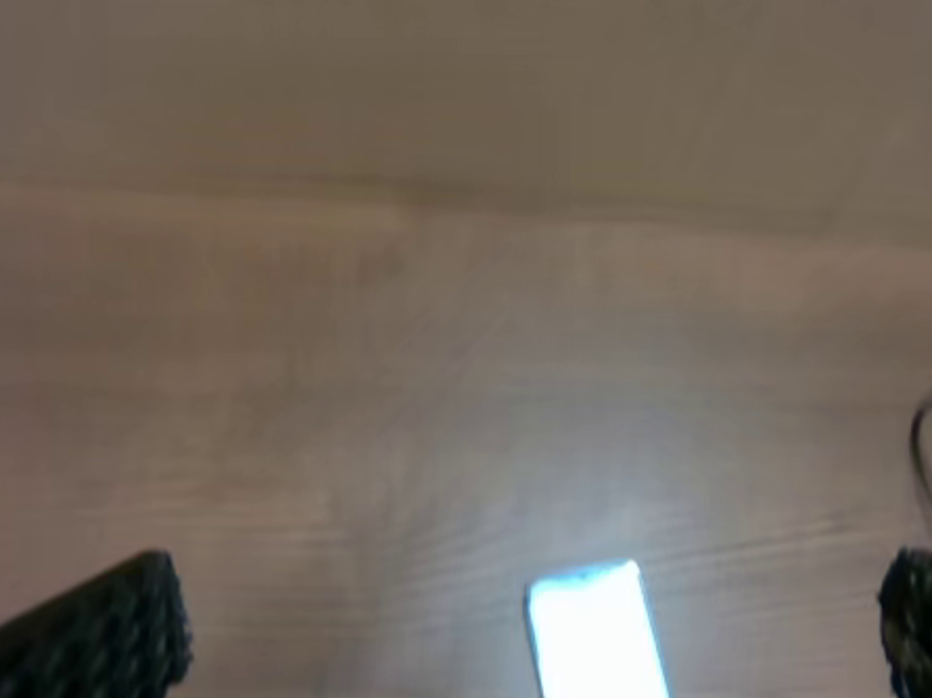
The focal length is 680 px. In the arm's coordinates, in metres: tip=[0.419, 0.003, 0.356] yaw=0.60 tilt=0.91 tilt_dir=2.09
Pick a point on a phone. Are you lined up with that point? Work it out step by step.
Phone: pixel (590, 627)
Spot straight below the gripper: (439, 659)
Offset right in the image ≈ 0.093 m
Offset up in the image ≈ 0.020 m
Image right, in the arm's axes = (cos(yaw), sin(yaw)) = (cos(0.60), sin(0.60)) = (0.825, 0.565)
Image up, in the arm's axes = (-sin(yaw), cos(yaw)) = (-0.565, 0.825)
Move = offset right · image right + offset up · image up = 0.093 · (0.825, 0.565) + 0.020 · (-0.565, 0.825) = (0.065, 0.069) m
Target = tip + move = (0.419, 0.003) + (0.065, 0.069) = (0.484, 0.072) m
Distance to move = √(0.065² + 0.069²) = 0.095 m
Lined up (within 0.02 m)? 0.095 ≥ 0.02, so no
